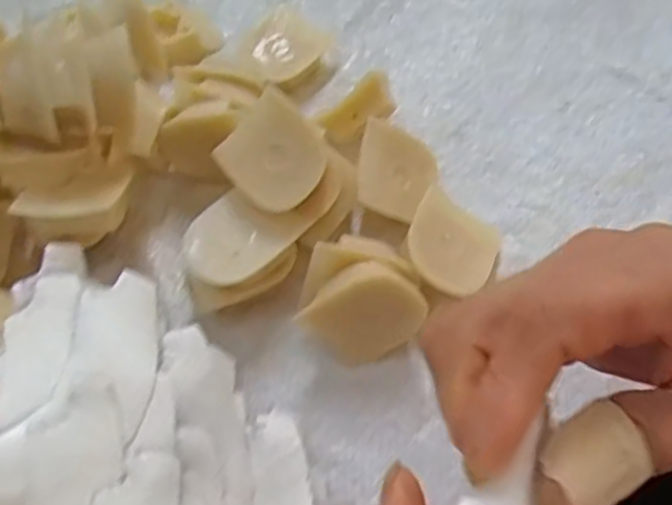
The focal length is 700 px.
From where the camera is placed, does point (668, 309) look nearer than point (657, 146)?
Yes

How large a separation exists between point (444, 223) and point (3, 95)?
18.0 centimetres

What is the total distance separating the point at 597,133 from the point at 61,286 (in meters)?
0.252

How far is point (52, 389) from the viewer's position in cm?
24.0

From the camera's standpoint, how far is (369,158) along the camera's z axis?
0.983ft

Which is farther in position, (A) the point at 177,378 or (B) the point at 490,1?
(B) the point at 490,1

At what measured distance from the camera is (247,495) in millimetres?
255

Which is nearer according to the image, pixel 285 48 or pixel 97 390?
pixel 97 390

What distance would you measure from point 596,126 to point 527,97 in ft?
0.120

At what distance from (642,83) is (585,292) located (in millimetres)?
238

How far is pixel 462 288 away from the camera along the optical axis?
0.281m

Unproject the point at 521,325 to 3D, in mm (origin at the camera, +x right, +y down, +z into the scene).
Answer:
(41, 16, 155)

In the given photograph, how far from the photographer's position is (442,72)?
14.38 inches

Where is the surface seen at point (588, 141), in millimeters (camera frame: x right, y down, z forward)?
(122, -53, 339)

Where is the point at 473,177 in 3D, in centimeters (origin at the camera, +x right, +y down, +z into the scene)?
(6.6, -3.6, 33.6)

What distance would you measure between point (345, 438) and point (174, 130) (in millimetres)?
154

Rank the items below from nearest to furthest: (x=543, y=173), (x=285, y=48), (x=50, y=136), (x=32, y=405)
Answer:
(x=32, y=405) → (x=50, y=136) → (x=543, y=173) → (x=285, y=48)

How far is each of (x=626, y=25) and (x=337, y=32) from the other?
0.501ft

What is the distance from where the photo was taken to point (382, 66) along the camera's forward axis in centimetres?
37.0

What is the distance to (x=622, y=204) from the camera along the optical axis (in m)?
0.321

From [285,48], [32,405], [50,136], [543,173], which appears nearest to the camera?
[32,405]

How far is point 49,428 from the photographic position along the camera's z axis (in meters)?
0.232

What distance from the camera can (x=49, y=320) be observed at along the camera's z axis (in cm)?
25.2
